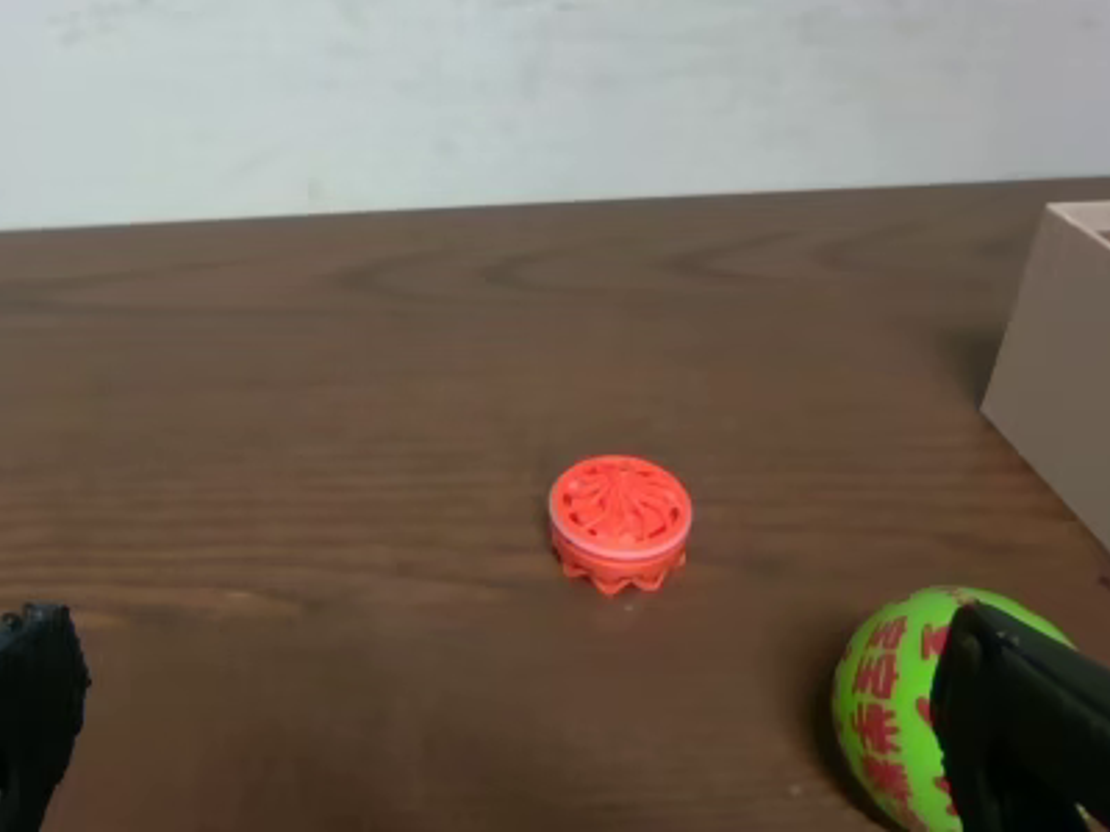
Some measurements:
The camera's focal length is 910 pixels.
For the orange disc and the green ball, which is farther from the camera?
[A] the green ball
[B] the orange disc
B
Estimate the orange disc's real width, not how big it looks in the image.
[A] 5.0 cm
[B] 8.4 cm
A
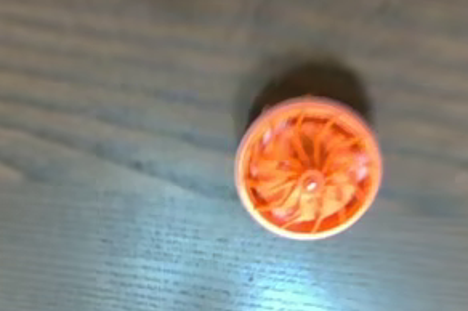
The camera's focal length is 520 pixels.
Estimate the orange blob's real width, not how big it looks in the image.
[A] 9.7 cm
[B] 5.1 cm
B
